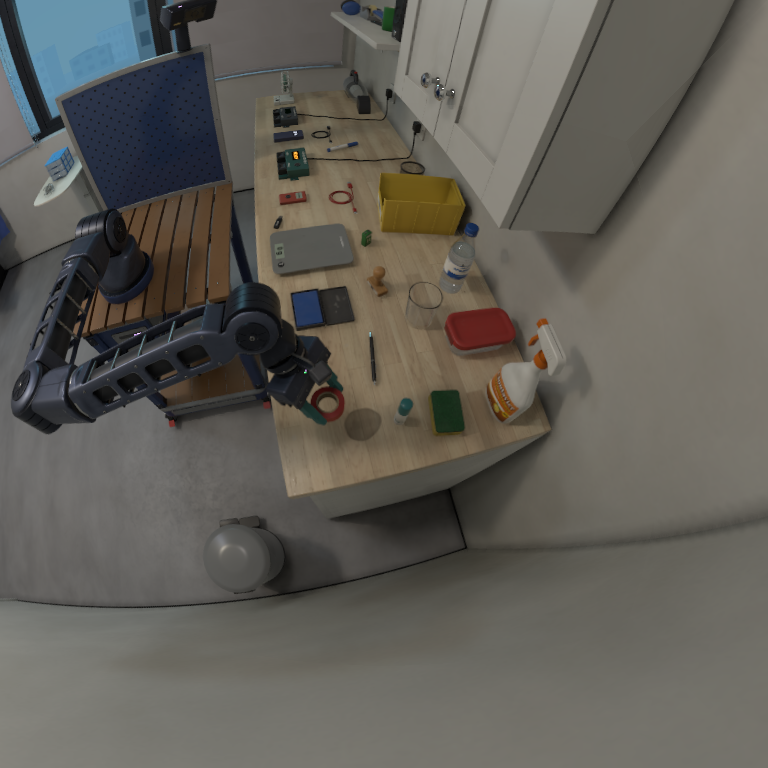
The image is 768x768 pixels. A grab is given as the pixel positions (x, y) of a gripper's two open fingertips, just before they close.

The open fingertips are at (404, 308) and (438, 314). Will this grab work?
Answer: Yes

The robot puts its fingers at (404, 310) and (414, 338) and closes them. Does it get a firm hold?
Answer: No

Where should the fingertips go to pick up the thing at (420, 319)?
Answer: [[403, 306], [437, 317]]

